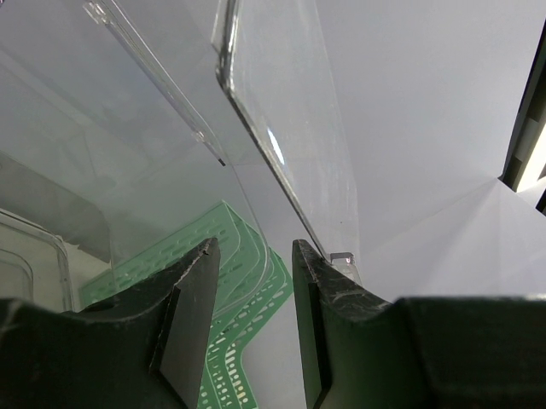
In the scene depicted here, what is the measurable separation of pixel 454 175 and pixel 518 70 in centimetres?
30.3

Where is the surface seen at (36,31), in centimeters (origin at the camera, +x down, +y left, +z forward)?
(-15.6, 20.4, 29.3)

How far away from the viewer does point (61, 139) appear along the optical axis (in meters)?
0.383

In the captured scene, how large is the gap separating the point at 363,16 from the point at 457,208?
29.44 inches

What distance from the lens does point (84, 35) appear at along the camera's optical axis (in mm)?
313

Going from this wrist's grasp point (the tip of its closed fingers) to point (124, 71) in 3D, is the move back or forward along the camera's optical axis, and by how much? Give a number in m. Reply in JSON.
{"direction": "forward", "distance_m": 0.209}

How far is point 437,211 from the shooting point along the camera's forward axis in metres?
1.043

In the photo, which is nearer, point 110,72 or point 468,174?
point 110,72

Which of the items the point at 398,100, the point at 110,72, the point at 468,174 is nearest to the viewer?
the point at 110,72

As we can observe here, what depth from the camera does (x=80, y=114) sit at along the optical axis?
1.218 ft

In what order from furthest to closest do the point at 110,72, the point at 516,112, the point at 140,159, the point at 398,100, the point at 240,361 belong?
the point at 516,112, the point at 240,361, the point at 398,100, the point at 140,159, the point at 110,72

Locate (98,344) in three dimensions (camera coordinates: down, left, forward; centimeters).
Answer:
(2.0, 2.5, 4.9)

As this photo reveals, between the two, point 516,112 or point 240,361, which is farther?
point 516,112

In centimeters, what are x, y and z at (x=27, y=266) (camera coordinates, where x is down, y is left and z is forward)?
(6.7, 27.4, 38.0)

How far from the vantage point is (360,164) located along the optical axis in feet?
2.429

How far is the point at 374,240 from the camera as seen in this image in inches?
40.46

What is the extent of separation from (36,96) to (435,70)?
63.3cm

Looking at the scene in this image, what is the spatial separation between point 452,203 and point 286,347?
68.1 centimetres

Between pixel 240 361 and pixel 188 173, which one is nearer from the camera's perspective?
pixel 188 173

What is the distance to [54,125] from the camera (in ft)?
1.198

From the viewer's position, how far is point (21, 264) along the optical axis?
37.6 centimetres

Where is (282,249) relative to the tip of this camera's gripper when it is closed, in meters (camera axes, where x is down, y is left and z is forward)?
(0.089, -0.047, 0.710)

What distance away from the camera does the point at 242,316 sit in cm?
73.9

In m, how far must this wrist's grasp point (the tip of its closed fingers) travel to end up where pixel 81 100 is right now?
0.317

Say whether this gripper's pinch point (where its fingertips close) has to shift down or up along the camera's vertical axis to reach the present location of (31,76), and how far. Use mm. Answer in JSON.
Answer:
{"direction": "up", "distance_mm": 143}

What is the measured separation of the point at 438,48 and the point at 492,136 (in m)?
0.397

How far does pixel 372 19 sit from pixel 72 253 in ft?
1.957
